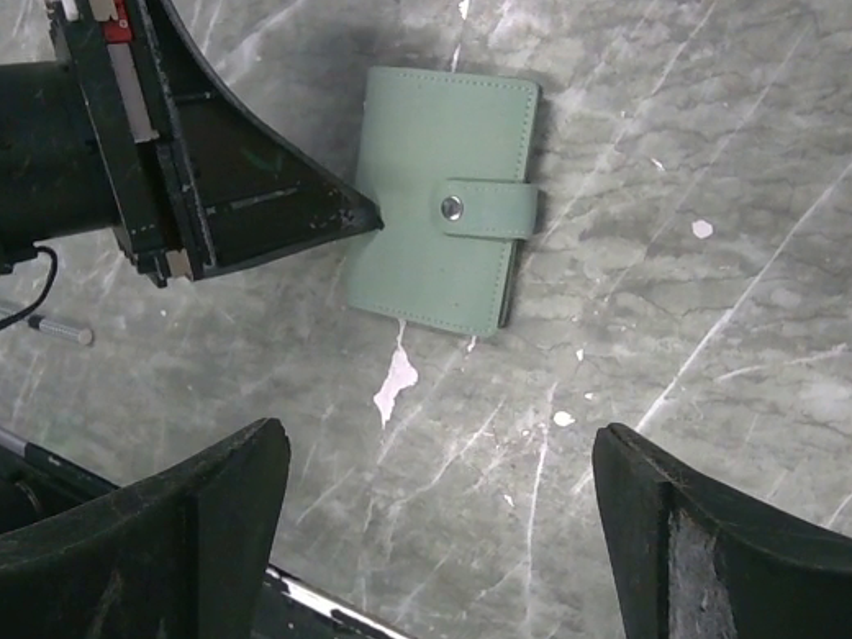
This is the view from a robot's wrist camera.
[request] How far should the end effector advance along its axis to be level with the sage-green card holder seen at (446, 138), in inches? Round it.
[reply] 6
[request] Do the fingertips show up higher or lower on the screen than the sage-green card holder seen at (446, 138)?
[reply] lower
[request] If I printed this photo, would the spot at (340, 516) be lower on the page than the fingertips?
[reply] yes
